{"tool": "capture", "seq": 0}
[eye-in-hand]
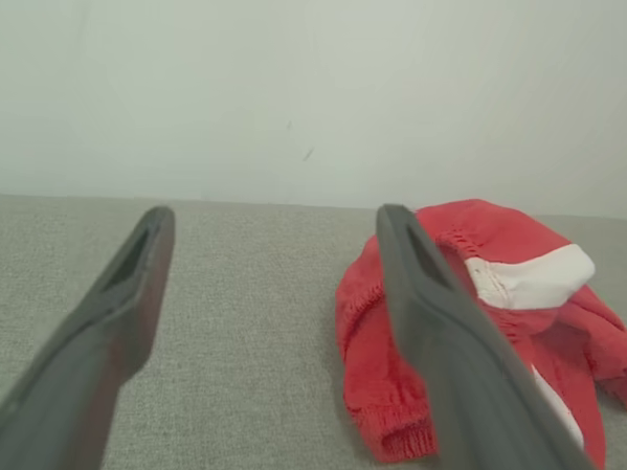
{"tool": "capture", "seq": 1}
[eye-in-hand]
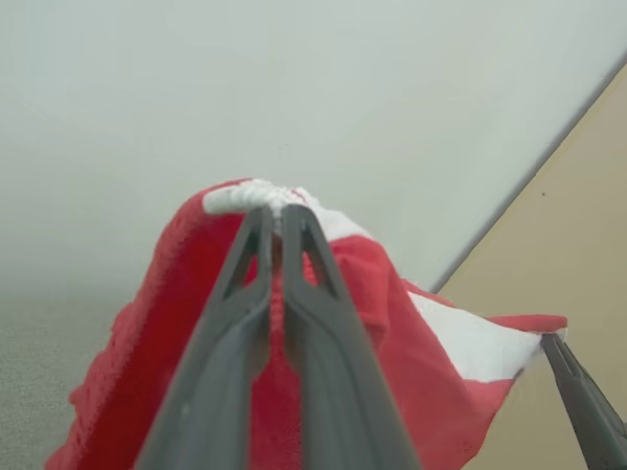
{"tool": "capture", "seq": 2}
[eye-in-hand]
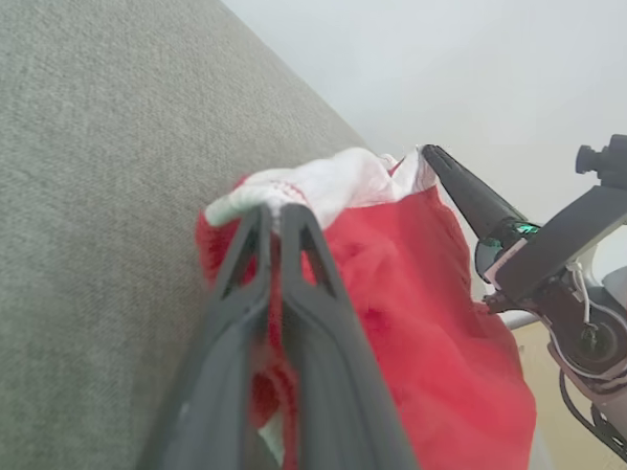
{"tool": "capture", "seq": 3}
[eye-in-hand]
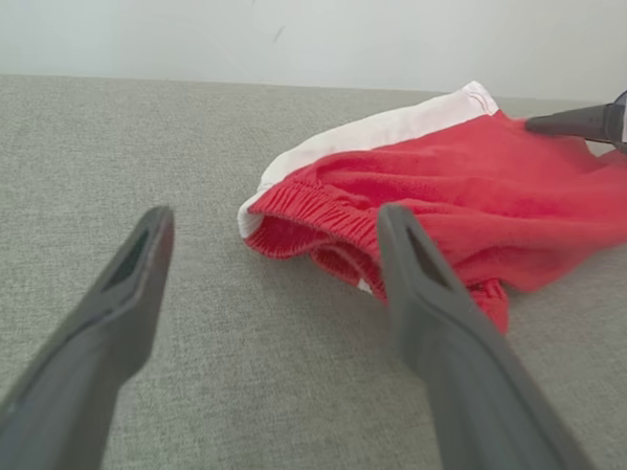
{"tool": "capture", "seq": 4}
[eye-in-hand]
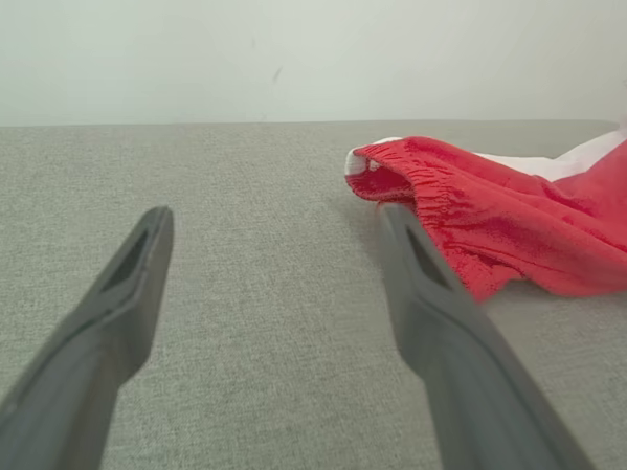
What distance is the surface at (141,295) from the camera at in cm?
Approximately 8.3 cm.
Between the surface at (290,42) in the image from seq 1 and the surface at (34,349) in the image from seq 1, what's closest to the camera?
Looks like the surface at (34,349) in the image from seq 1.
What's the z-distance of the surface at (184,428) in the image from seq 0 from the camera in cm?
Depth: 24.4 cm.
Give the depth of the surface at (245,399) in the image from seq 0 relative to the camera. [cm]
Approximately 26.6 cm.
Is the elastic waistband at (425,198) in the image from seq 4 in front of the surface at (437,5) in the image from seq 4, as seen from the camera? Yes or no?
Yes.
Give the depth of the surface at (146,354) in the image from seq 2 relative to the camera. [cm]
About 13.3 cm.
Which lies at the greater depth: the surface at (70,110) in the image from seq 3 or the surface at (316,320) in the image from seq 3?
The surface at (70,110) in the image from seq 3 is farther.
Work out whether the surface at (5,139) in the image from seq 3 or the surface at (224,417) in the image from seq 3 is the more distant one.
Probably the surface at (5,139) in the image from seq 3.
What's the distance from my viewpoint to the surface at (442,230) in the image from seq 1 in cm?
Depth: 130.2 cm.
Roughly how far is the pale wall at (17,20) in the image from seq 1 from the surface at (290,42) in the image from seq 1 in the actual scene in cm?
Roughly 35.9 cm.
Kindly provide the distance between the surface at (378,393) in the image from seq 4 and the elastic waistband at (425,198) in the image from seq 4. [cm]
It's about 11.5 cm.
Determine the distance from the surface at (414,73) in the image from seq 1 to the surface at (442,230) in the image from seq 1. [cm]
Around 49.3 cm, point to point.
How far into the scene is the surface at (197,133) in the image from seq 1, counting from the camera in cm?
68.4 cm.
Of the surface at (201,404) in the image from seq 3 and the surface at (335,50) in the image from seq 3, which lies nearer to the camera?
It's the surface at (201,404) in the image from seq 3.
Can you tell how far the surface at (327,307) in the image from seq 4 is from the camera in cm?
Its depth is about 26.7 cm.
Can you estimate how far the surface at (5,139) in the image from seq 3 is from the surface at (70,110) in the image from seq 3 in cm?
5.7 cm or so.
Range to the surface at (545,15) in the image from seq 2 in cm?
It's 56.7 cm away.
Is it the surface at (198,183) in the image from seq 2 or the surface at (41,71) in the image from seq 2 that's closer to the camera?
The closer one is the surface at (41,71) in the image from seq 2.
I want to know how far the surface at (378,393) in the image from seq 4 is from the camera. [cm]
The camera is 23.3 cm from the surface at (378,393) in the image from seq 4.
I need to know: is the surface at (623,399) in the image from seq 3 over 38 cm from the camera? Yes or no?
No.
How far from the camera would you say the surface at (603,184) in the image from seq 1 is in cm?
Around 106.8 cm.
